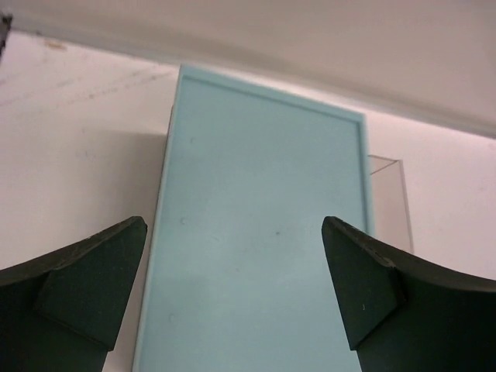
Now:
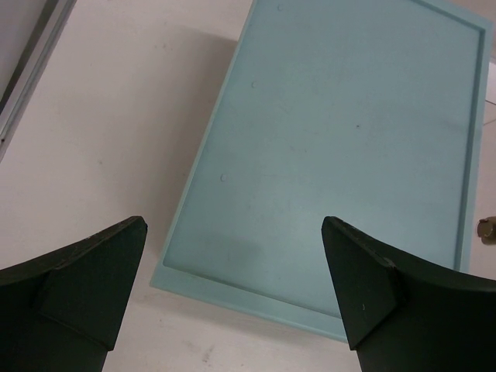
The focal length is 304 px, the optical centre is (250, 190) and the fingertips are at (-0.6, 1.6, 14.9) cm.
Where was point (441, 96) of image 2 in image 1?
[337, 187]
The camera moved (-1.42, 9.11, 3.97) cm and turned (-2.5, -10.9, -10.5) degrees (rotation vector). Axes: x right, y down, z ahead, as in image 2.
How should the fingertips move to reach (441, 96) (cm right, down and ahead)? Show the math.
In image 1: (337, 187)
Lens distortion: small
Corrected for the turn = (337, 187) rotated by (2.5, 10.9, 10.5) degrees = (404, 196)
Shift in y = 196 - 96 = 100 px
Pixels from centre = 196 - 190 = 6 px
Depth = (focal length * move down - pixels from centre * move ahead) / shift = (304 * 9.11 - 6 * 3.97) / 100 = (2769.44 - 23.82) / 100 = 2745.62 / 100 = 27.5 cm
Right of the camera: about 17.5 cm
Down from the camera: about -8.6 cm
From the fingertips = (right, down, depth) - fingertips = (17.5, -8.6, 27.5) - (-0.6, 1.6, 14.9) = (18.1, -10.2, 12.6) cm
Would closing now pinch that exact spot? no
